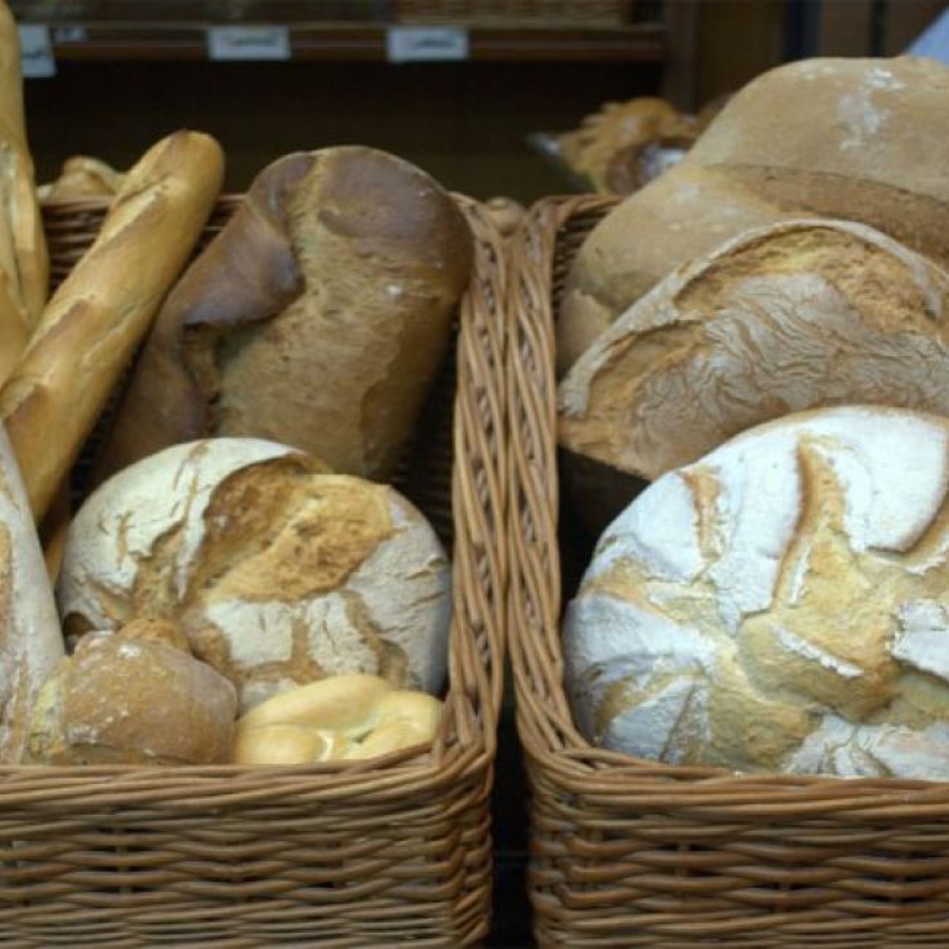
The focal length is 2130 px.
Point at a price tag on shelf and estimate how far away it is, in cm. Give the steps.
Position in the image: (248, 43)
Endpoints: (208, 43), (289, 43)
Size in the image = 289 - 208 = 81 px
Real size: about 7.9 cm
Depth = focal length * real size / size in the image = 2130 * 7.9 / 81 = 207.7 cm
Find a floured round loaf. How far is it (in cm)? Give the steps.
Position in the image: (262, 567)
Endpoints: (72, 526), (448, 608)
Size in the image = sqrt((448 - 72)^2 + (608 - 526)^2) = 385 px
Real size: about 21.4 cm
Depth = focal length * real size / size in the image = 2130 * 21.4 / 385 = 118.4 cm
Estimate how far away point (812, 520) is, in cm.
108.4
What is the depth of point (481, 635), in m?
1.122
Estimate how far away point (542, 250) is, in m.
1.365
